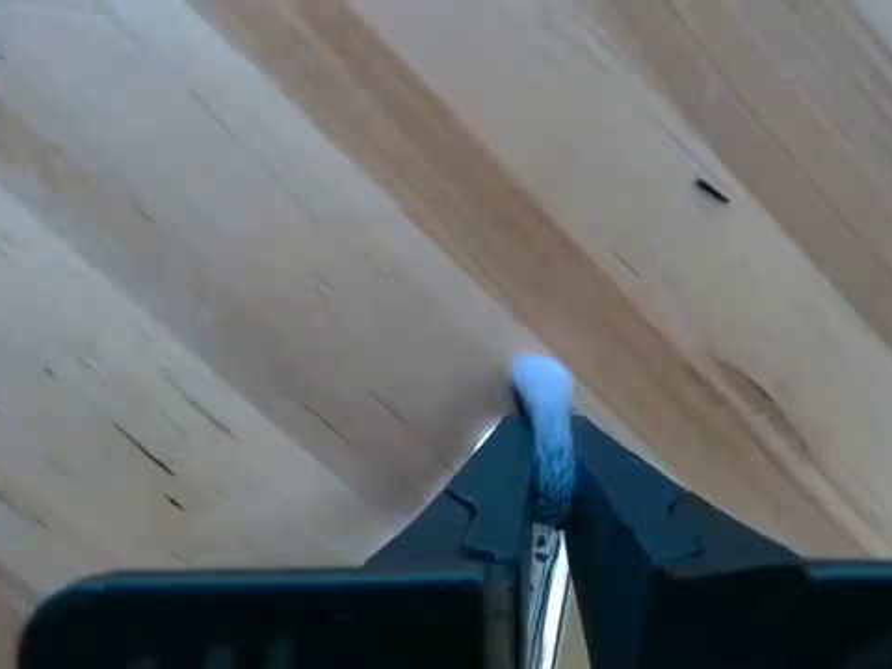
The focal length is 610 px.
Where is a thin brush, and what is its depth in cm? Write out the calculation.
Position in the image: (543, 383)
Endpoints: (540, 355), (547, 522)
Size in pixels = √((547 − 540)² + (522 − 355)²) = 167 px
Real size ≈ 2.6 cm
Distance = focal length × real size / size in pixels = 610 × 2.6 / 167 = 9.5 cm
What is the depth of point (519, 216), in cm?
9.2
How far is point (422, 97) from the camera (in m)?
0.09
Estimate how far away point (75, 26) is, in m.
0.08
